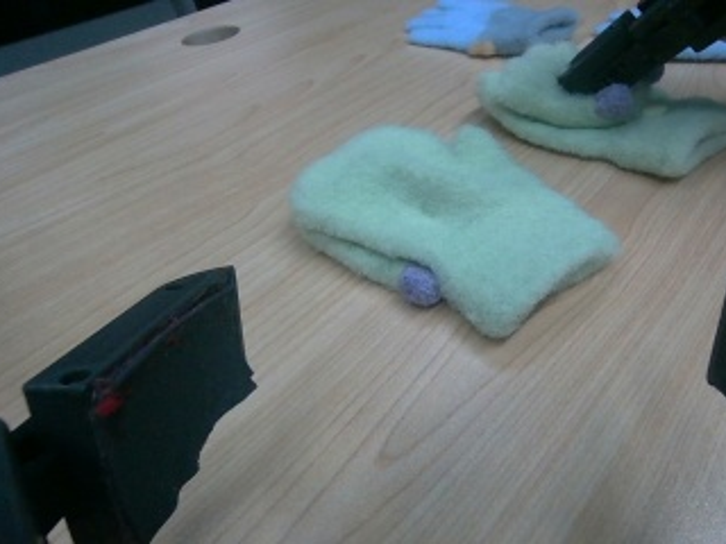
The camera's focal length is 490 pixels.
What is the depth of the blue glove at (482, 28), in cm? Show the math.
Physical span ≈ 12.3 cm
Edge pixels: (407, 28), (575, 28)
Span in the image = 575 − 407 = 168 px
Distance from the camera = focal length × physical span ÷ span in the image = 490 × 12.3 ÷ 168 = 35.9 cm
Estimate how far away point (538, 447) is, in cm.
13.1
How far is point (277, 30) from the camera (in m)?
0.418
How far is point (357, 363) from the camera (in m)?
0.156
